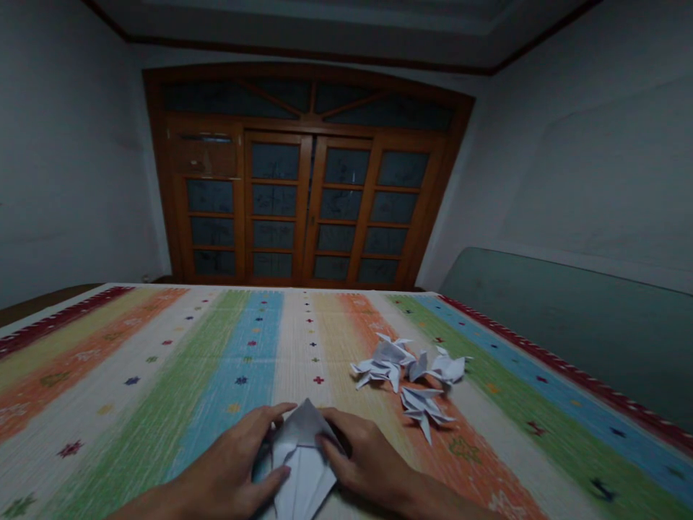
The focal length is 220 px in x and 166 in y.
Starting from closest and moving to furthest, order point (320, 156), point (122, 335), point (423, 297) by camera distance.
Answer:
point (122, 335)
point (423, 297)
point (320, 156)

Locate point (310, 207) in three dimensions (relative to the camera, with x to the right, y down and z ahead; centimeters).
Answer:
(-35.7, -66.0, 211.2)

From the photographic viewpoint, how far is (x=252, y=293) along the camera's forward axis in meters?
0.801

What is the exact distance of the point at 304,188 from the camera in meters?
2.014

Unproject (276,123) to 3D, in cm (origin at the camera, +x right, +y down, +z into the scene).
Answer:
(-55.1, -141.1, 168.9)

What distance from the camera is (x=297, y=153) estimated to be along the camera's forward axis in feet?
6.167

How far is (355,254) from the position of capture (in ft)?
8.063

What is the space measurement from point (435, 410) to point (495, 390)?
0.188m

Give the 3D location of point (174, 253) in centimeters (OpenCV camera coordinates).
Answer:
(-180.8, -8.6, 207.6)

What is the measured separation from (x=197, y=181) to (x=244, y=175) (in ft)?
1.334

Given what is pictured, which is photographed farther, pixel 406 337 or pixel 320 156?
pixel 320 156

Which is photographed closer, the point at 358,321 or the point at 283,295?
the point at 358,321

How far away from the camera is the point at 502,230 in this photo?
6.038 ft

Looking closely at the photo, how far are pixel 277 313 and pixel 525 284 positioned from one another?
66.37 inches

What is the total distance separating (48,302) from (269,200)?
174.2 centimetres

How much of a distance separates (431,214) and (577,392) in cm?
211.0

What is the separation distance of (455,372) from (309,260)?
1.976 metres

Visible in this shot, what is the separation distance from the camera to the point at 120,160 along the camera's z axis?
1.538m

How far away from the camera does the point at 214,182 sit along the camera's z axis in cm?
181.7

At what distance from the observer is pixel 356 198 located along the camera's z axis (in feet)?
7.279

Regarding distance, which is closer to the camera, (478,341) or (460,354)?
(460,354)

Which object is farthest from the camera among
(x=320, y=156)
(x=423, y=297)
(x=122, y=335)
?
(x=320, y=156)

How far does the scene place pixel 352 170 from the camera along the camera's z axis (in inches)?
83.27
